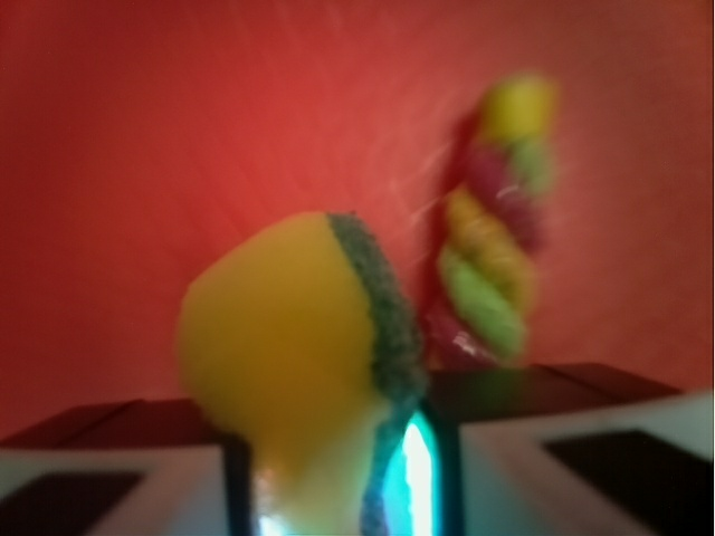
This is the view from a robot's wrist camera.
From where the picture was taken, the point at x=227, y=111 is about 9 centimeters away.
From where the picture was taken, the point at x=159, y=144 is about 9 centimeters away.
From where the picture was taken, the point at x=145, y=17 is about 9 centimeters away.
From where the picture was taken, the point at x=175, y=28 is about 9 centimeters away.
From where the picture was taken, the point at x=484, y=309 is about 8 centimeters away.
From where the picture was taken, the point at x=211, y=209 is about 10 centimeters away.
